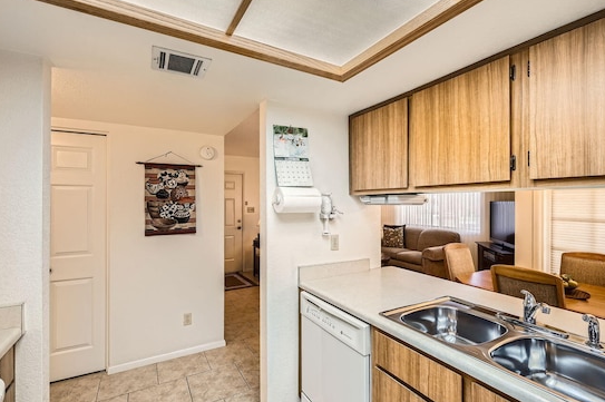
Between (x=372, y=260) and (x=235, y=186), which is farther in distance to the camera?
(x=235, y=186)

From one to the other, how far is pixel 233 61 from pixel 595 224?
4.00 meters

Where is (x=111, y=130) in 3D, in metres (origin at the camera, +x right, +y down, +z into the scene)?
(-1.64, -0.60, 2.46)

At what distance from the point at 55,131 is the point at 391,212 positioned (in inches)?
245

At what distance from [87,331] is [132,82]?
6.92 feet

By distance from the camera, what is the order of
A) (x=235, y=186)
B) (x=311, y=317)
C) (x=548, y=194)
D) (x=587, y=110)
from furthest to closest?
(x=235, y=186), (x=548, y=194), (x=311, y=317), (x=587, y=110)

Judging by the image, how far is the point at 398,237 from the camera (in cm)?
616

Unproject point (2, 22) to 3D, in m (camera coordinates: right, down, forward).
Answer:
(-1.15, -0.68, 1.09)

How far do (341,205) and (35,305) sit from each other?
6.07 ft

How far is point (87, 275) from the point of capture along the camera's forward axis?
2.40m

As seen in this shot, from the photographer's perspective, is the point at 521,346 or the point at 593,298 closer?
the point at 521,346

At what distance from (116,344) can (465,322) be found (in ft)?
8.88

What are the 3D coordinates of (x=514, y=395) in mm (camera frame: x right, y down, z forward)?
(636, 587, 886)

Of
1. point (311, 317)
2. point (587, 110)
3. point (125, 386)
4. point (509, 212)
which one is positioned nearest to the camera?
point (587, 110)

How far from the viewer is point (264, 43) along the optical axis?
139cm

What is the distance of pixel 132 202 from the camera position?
256 cm

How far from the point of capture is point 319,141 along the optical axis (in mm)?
2174

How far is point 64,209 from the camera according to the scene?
2.33 metres

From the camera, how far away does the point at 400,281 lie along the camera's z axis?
2.07m

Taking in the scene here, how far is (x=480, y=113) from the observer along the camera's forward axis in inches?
56.5

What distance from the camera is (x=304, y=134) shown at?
2093 millimetres

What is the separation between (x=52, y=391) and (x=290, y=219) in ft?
7.43

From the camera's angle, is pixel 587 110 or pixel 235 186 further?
pixel 235 186
